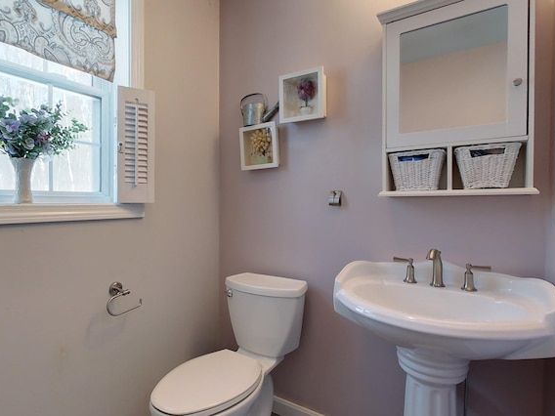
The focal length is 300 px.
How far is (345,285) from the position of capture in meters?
1.14

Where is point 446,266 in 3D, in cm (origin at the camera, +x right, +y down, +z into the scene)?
(67, 23, 119)

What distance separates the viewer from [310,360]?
1544 millimetres

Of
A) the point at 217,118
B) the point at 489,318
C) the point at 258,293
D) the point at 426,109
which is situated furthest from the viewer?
the point at 217,118

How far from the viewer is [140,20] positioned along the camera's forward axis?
1.36 meters

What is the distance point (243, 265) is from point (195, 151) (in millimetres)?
706

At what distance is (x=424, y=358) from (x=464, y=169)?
0.68 m

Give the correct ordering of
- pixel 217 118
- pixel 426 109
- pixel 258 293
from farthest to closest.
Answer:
pixel 217 118 > pixel 258 293 > pixel 426 109

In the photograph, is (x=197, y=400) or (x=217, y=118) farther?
(x=217, y=118)

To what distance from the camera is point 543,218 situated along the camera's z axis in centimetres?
107

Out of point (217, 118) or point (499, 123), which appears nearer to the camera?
point (499, 123)

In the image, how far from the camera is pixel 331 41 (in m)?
1.45

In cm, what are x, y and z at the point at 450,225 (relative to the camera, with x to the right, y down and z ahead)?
(70, 7, 121)

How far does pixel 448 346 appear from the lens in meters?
0.78

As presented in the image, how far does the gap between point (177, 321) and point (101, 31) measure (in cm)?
138

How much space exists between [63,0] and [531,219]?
1.88 meters

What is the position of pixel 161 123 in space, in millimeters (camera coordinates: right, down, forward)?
(-573, -418, 1476)

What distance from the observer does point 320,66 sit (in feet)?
4.72

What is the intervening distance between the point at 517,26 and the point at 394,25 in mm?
411

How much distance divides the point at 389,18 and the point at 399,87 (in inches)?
11.0

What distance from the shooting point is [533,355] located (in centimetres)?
82

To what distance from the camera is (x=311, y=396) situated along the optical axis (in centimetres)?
154
